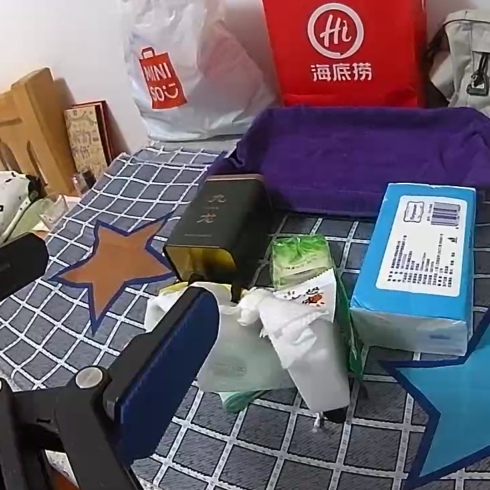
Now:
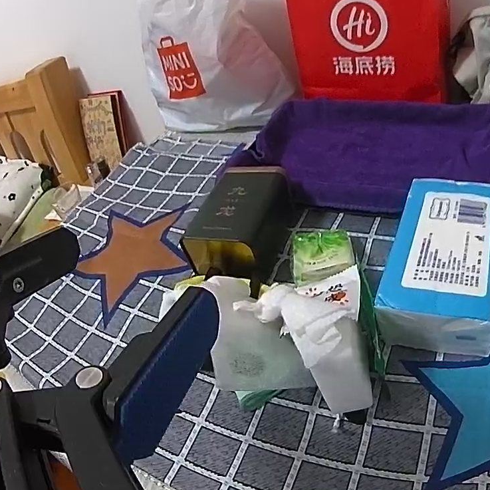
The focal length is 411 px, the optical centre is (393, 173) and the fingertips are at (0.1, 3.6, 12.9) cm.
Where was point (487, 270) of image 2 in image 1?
[459, 271]
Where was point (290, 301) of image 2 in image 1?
[267, 305]
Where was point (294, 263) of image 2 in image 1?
[273, 268]
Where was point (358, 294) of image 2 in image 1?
[333, 296]
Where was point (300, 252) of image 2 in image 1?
[279, 258]
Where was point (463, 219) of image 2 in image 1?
[436, 221]
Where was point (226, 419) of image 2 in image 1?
[211, 421]
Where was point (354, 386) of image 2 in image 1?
[331, 386]
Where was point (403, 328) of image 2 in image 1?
[379, 329]
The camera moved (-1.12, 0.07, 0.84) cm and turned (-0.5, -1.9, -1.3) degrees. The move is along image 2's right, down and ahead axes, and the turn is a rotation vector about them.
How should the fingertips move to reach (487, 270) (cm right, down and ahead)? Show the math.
Match in image 1: (459, 271)
Lens distortion: too large to triangulate
Depth ~ 30.4 cm
Right of the camera ~ 7.2 cm
Down from the camera ~ 7.5 cm
From the fingertips = (right, down, depth) - fingertips = (7.2, 7.5, 30.4) - (0.1, 3.6, 12.9) = (7.1, 3.9, 17.5) cm
Is that point where the fingertips would close? no
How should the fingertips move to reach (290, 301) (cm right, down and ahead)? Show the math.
Match in image 1: (267, 305)
Lens distortion: too large to triangulate
Depth ~ 26.7 cm
Right of the camera ~ -7.1 cm
Down from the camera ~ 8.8 cm
From the fingertips = (right, down, depth) - fingertips = (-7.1, 8.8, 26.7) - (0.1, 3.6, 12.9) = (-7.2, 5.2, 13.8) cm
Is that point where the fingertips would close? no
